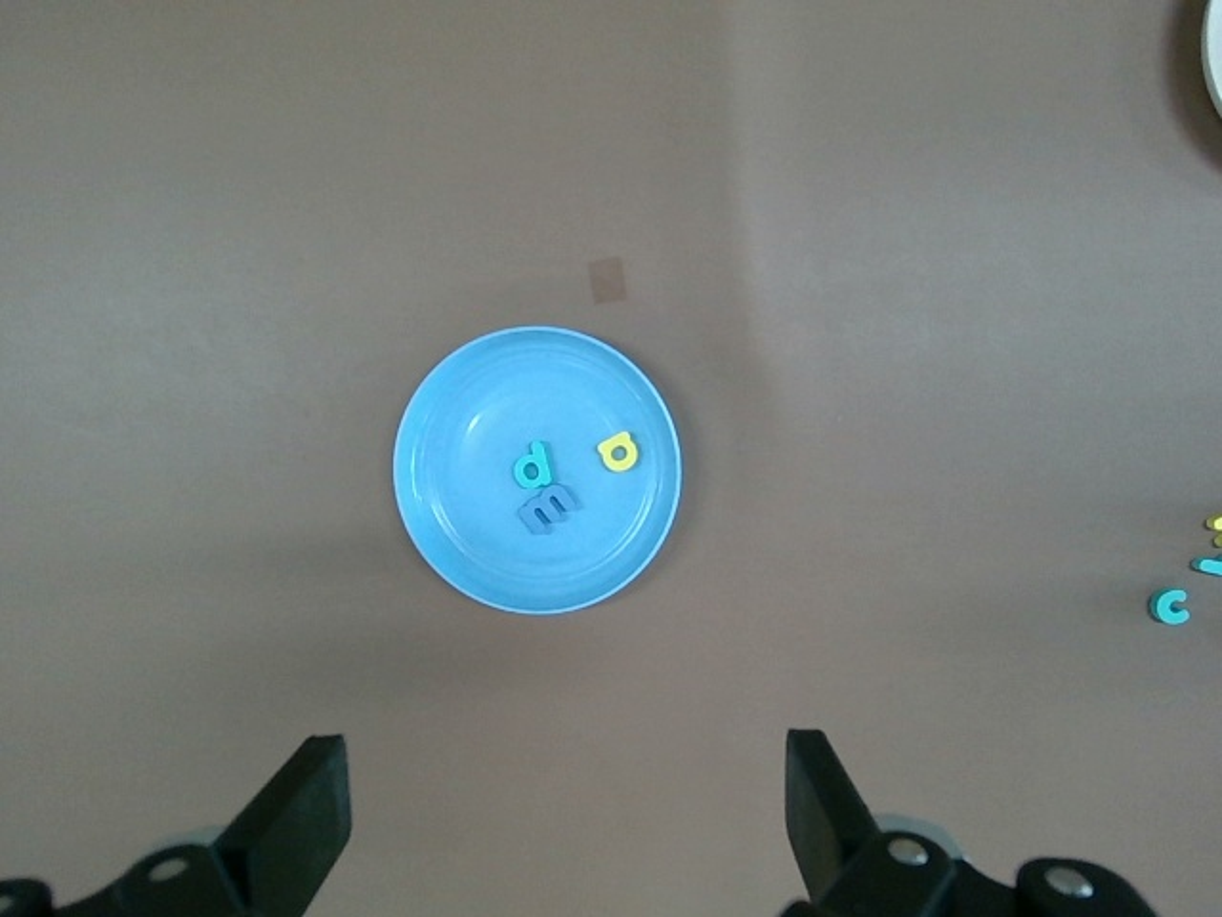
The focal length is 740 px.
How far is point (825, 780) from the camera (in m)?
0.13
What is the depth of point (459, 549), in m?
0.53
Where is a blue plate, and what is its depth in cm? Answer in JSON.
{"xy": [537, 444], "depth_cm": 52.1}
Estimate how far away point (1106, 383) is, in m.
0.52
